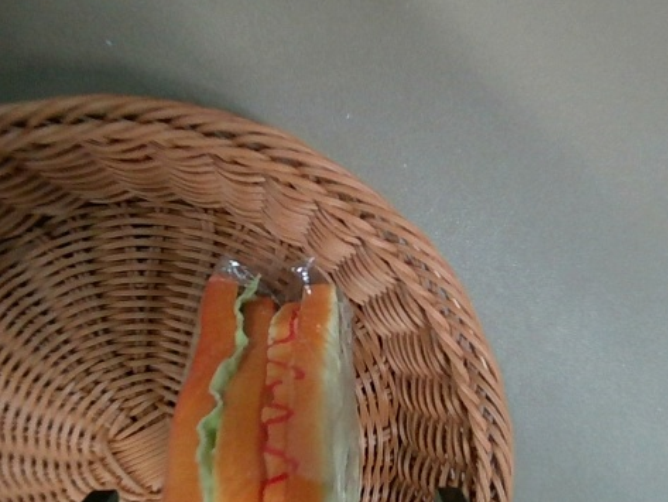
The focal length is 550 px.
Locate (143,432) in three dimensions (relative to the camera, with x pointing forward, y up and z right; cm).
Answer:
(23.3, -7.8, -8.2)

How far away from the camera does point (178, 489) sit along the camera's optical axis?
0.152 meters

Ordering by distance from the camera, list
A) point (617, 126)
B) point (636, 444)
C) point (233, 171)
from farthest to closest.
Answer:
1. point (636, 444)
2. point (617, 126)
3. point (233, 171)

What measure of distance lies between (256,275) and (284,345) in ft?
0.173

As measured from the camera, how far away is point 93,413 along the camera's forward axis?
0.759 ft

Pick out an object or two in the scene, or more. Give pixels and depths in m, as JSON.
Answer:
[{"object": "basket", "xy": [69, 258], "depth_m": 0.223}, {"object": "sandwich", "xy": [263, 433], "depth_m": 0.155}]

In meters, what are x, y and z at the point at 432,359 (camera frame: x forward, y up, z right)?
(0.214, -0.043, 0.039)

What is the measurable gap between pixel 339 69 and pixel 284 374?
13.3 centimetres

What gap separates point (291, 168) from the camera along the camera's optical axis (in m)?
0.189

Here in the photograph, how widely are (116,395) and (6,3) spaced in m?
0.162

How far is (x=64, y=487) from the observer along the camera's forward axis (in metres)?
0.236

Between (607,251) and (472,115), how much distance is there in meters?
0.091

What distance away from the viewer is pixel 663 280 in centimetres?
25.7

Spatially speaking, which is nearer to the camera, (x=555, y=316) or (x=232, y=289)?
(x=232, y=289)

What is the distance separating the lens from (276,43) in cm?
23.2

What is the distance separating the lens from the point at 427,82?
238 mm

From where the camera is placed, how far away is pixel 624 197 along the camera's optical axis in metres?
0.250

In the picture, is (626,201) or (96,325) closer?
(96,325)
